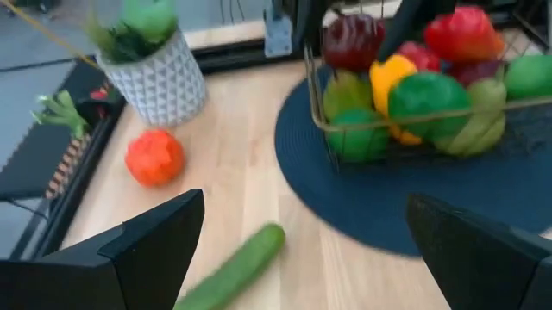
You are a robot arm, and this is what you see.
With col = 1 - int(2 * x / width), which index would the rough green oval fruit at pixel (359, 145) get, column 1 or column 0? -> column 0
Trimming the picture from its left side, which would disappear sooner: the cucumber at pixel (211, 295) or the rough green oval fruit at pixel (359, 145)? -> the cucumber
